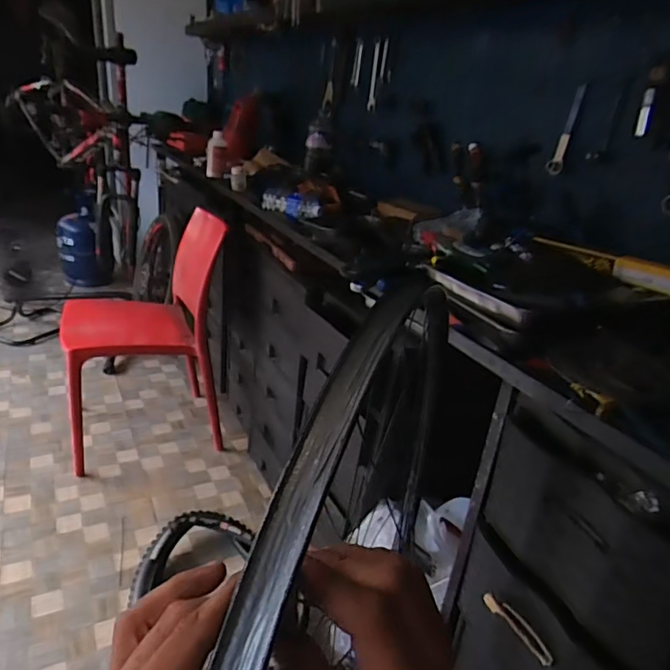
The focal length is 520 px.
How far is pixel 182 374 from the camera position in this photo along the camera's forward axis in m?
2.391

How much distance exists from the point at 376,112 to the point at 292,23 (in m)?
0.391

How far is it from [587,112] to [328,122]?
3.208ft

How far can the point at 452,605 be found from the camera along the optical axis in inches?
37.45

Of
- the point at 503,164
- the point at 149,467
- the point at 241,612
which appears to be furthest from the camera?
the point at 149,467

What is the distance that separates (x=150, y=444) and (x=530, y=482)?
1515mm

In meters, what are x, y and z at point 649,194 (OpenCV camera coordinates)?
(0.561, -0.251, 0.930)

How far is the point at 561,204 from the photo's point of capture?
1.111 metres

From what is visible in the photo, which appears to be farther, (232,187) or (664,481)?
(232,187)

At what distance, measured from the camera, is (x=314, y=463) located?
0.856ft

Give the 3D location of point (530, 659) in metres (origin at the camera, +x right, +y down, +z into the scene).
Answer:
(0.276, 0.457, 0.735)

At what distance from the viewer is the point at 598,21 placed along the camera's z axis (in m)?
1.033

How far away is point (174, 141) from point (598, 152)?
2.100m

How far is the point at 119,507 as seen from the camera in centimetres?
159.3

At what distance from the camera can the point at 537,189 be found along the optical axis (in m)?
1.168

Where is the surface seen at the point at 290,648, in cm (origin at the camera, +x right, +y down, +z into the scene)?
(-2.3, 16.0, 26.6)

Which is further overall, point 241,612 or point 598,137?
point 598,137

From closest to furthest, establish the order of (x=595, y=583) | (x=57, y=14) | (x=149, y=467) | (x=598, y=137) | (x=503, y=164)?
(x=595, y=583)
(x=598, y=137)
(x=503, y=164)
(x=149, y=467)
(x=57, y=14)

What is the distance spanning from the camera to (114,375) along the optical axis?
91.14 inches

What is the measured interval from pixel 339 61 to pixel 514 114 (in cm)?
83.4

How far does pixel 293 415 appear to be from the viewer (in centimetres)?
147.5

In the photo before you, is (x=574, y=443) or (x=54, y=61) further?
(x=54, y=61)

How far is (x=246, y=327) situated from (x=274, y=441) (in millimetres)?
450
